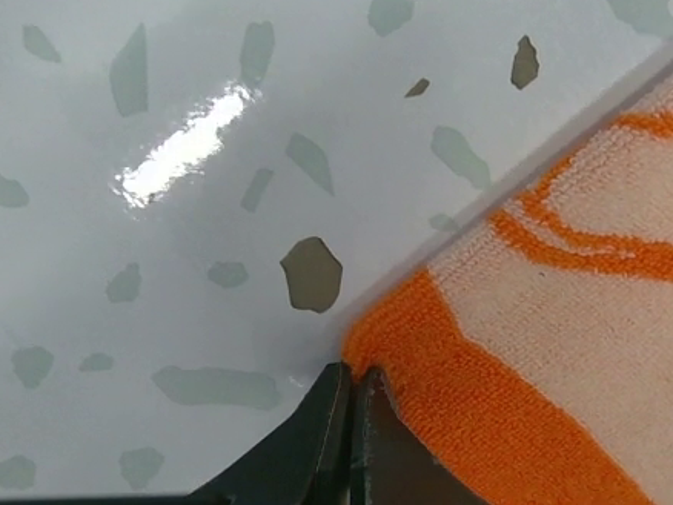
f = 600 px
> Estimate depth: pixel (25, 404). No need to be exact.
16 centimeters
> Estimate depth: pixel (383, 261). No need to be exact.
14 centimeters
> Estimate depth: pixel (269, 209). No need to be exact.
14 centimeters
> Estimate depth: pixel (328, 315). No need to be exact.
15 centimeters
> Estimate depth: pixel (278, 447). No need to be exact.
9 centimeters
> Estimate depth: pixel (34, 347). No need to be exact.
15 centimeters
